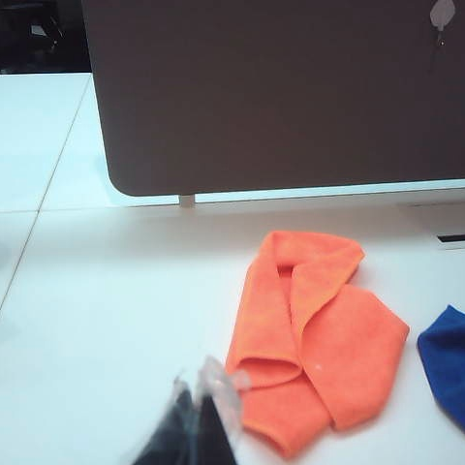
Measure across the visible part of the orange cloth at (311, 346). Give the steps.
Physical span ≈ 14.7 cm
Opposite edges: (234, 327), (397, 368)
Span in pixels = sqrt((397 - 234)^2 + (368 - 327)^2) = 168 px
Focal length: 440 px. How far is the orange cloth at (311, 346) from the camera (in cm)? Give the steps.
Depth = focal length * physical span / span in pixels = 440 * 14.7 / 168 = 38.5 cm
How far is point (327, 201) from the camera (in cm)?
64.8
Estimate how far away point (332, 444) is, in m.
0.336
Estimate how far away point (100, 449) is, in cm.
32.8
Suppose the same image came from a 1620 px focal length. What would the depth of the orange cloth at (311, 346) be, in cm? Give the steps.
Depth = focal length * physical span / span in pixels = 1620 * 14.7 / 168 = 141.8 cm
